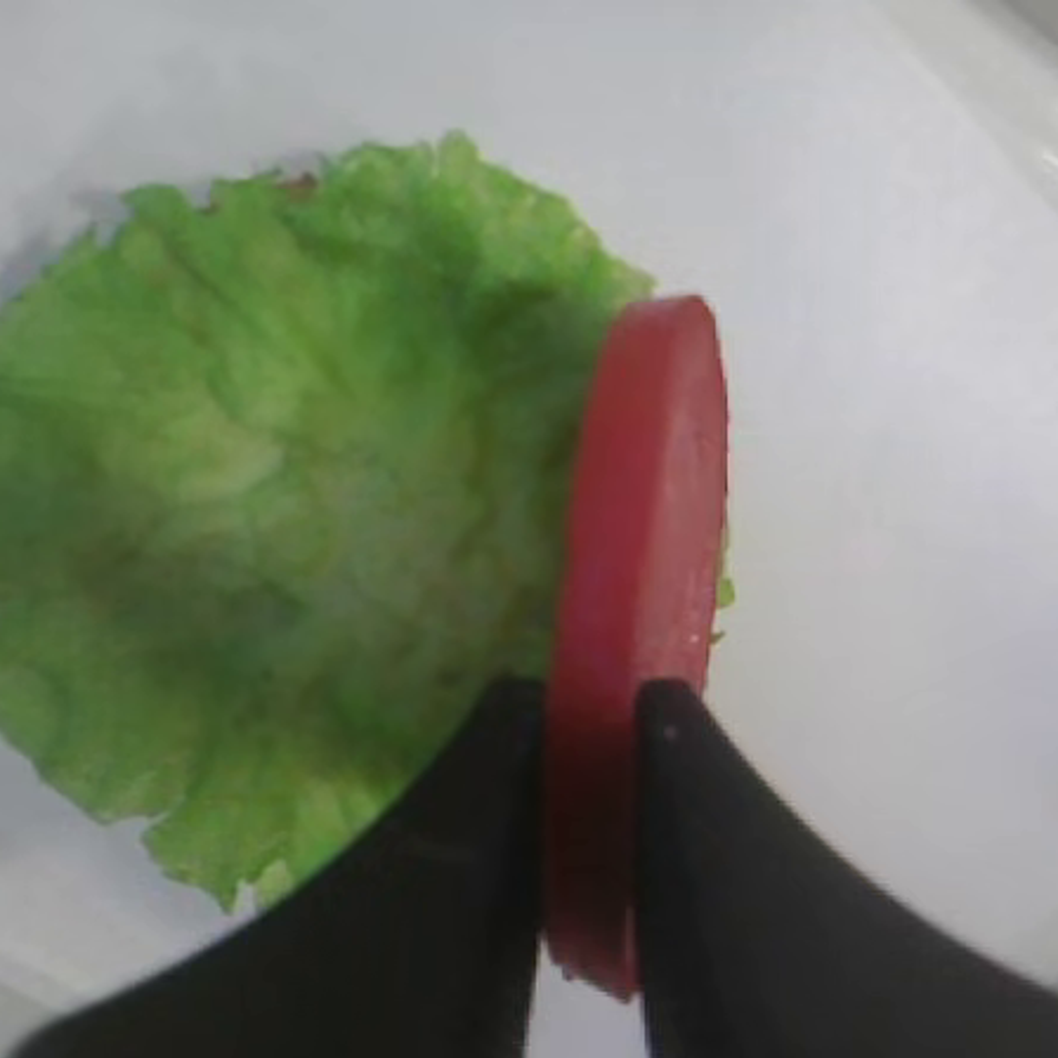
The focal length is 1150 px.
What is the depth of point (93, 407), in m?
0.166
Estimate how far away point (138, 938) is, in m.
0.203
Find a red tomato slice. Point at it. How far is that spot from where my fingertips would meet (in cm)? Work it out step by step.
Where the fingertips would meet: at (590, 768), depth ≈ 12.2 cm
Red tomato slice: at (638, 591), depth ≈ 10.5 cm
Ahead = object depth - fingertip depth = 10.5 - 12.2 = -1.7 cm
Right of the fingertips ≈ 0.5 cm
Down from the fingertips ≈ -2.0 cm
Distance = √(ahead² + right² + down²) = √((-1.7)² + 0.5² + (-2.0)²) = 2.7 cm
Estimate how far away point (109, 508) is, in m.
0.170
